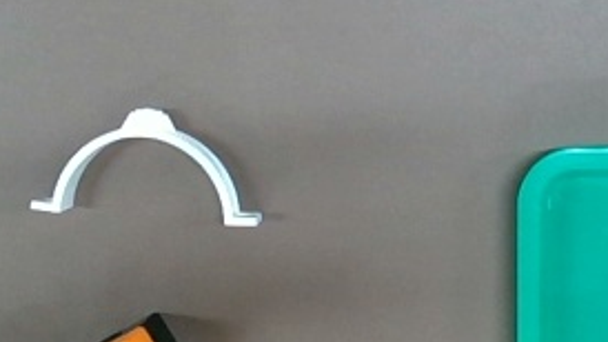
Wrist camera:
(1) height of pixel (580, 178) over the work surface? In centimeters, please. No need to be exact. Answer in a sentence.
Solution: Measured up from the work surface, pixel (580, 178) is at 0 cm.
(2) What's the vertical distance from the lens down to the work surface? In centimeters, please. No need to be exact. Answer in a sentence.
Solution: The lens's height over the work surface is 56 cm.
